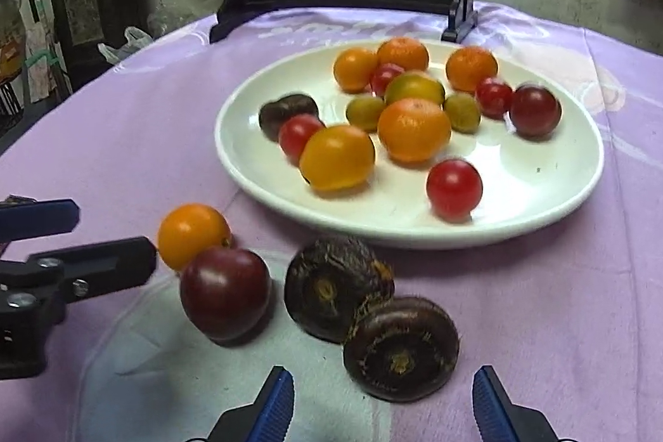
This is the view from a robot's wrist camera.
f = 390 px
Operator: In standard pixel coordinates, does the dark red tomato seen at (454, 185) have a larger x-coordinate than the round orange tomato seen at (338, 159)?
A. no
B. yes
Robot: B. yes
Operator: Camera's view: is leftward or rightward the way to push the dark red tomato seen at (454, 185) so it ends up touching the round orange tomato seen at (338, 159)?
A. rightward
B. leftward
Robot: B. leftward
